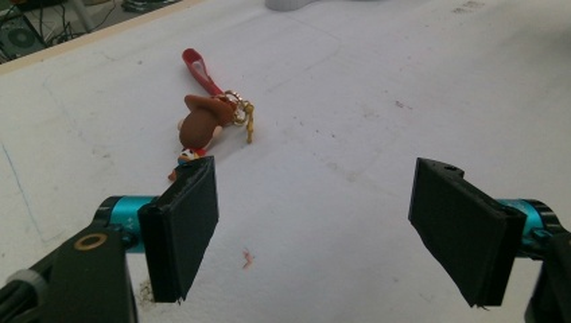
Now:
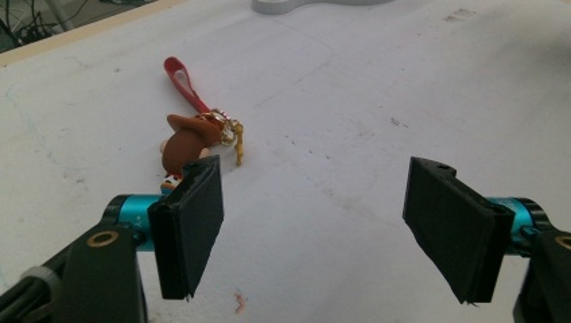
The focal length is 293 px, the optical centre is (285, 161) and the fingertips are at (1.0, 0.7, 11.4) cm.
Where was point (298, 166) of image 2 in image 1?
[305, 143]
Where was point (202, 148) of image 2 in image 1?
[216, 126]
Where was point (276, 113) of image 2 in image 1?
[286, 97]
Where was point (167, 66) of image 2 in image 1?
[185, 57]
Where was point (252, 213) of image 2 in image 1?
[261, 184]
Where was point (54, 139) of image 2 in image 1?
[84, 121]
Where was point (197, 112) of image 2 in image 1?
[212, 95]
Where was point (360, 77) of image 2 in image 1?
[367, 65]
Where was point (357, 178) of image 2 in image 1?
[361, 154]
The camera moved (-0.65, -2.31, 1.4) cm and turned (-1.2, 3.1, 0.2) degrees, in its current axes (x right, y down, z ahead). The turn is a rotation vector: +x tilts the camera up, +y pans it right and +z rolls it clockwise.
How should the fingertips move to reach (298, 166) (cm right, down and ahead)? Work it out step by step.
Match in image 1: (305, 143)
Lens distortion: small
With the camera's turn undone = (305, 143) rotated by (1.2, -3.1, -0.2) degrees = (289, 137)
Parallax in y = 137 - 166 = -29 px
Pixels from centre = 137 - 161 = -24 px
Depth = (focal length * move down - pixels from centre * move ahead) / parallax = (293 * (-2.31) - (-24) * 1.4) / (-29) = (-676.83 - (-33.6)) / (-29) = -643.23 / (-29) = 22.2 cm
Right of the camera = (x - centre x) * depth / focal length = (298 - 285) * 22.2 / 293 = 1.0 cm
Down from the camera = (y - centre y) * depth / focal length = (166 - 161) * 22.2 / 293 = 0.4 cm
From the fingertips = (right, down, depth) - fingertips = (1.0, 0.4, 22.2) - (1.0, 0.7, 11.4) = (0.0, -0.3, 10.8) cm
If I closed now, would that point be between the fingertips? no
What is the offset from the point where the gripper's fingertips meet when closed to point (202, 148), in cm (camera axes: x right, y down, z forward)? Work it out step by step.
Match in image 1: (216, 126)
Lens distortion: small
With the camera's turn undone = (216, 126) rotated by (1.2, -3.1, -0.2) degrees = (199, 119)
Parallax in y = 119 - 148 = -29 px
Pixels from centre = 119 - 161 = -42 px
Depth = (focal length * move down - pixels from centre * move ahead) / parallax = (293 * (-2.31) - (-42) * 1.4) / (-29) = (-676.83 - (-58.8)) / (-29) = -618.03 / (-29) = 21.3 cm
Right of the camera = (x - centre x) * depth / focal length = (202 - 285) * 21.3 / 293 = -6.0 cm
Down from the camera = (y - centre y) * depth / focal length = (148 - 161) * 21.3 / 293 = -0.9 cm
From the fingertips = (right, down, depth) - fingertips = (-6.0, -0.9, 21.3) - (1.0, 0.7, 11.4) = (-7.0, -1.6, 9.9) cm
If I closed now, would that point be between the fingertips? no
